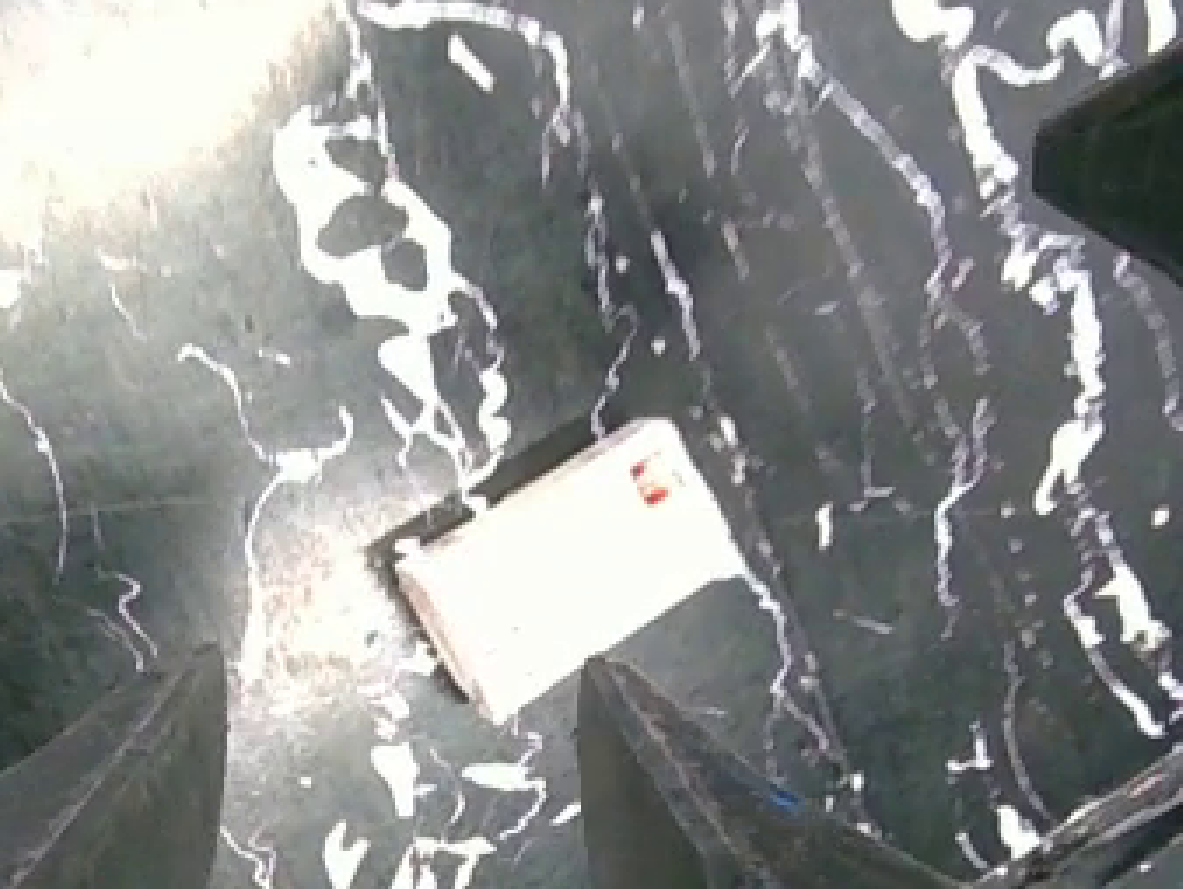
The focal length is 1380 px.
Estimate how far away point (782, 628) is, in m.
0.276
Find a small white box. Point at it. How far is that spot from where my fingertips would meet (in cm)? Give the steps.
Where the fingertips would meet: at (398, 690), depth ≈ 14.9 cm
Small white box: at (586, 554), depth ≈ 24.0 cm
Ahead = object depth - fingertip depth = 24.0 - 14.9 = 9.1 cm
Right of the fingertips ≈ 3.2 cm
Down from the fingertips ≈ -1.2 cm
Straight-line distance = √(ahead² + right² + down²) = √(9.1² + 3.2² + (-1.2)²) = 9.7 cm
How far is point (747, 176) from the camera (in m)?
0.264
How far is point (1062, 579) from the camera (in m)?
0.296
